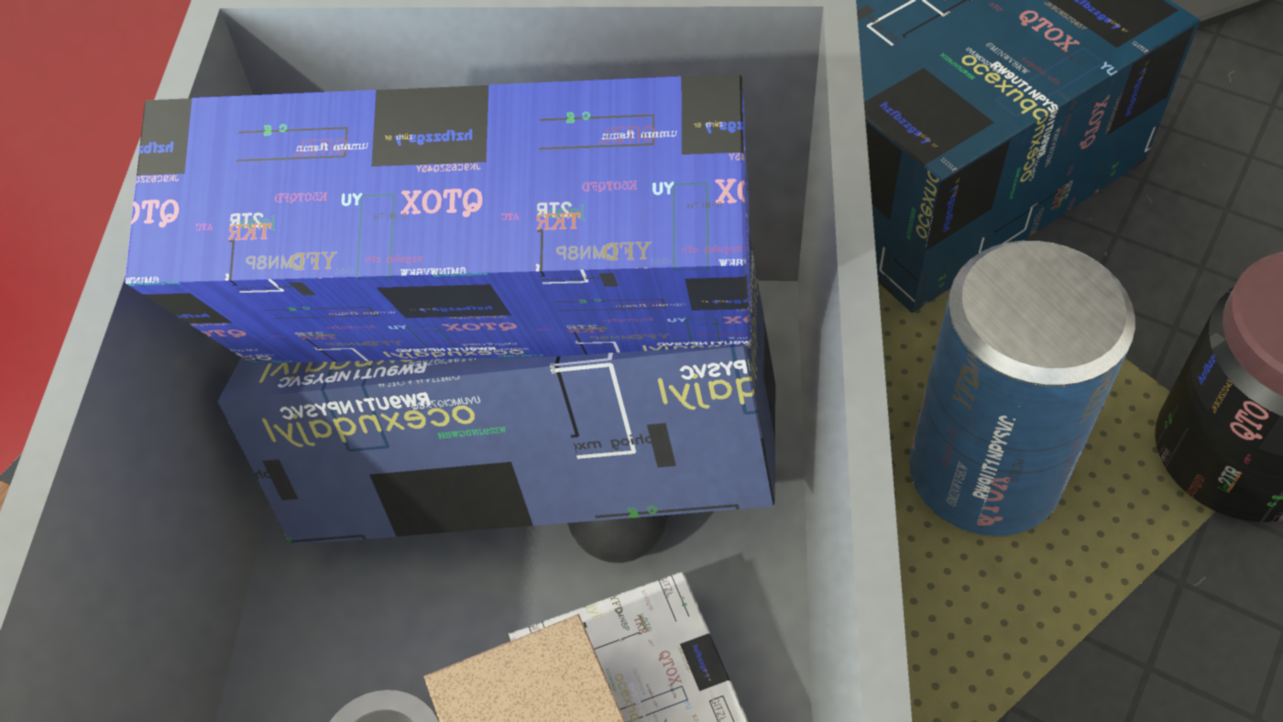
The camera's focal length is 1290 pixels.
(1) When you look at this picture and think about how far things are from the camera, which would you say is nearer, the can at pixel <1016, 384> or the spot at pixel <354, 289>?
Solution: the spot at pixel <354, 289>
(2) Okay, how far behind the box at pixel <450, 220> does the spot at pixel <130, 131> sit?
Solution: 49.2 inches
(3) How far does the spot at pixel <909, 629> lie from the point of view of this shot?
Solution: 20.7 inches
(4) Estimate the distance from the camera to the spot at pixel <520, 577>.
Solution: 21.4 inches
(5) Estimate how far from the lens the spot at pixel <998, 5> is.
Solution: 23.8 inches
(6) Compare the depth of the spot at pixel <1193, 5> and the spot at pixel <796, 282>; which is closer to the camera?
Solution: the spot at pixel <796, 282>
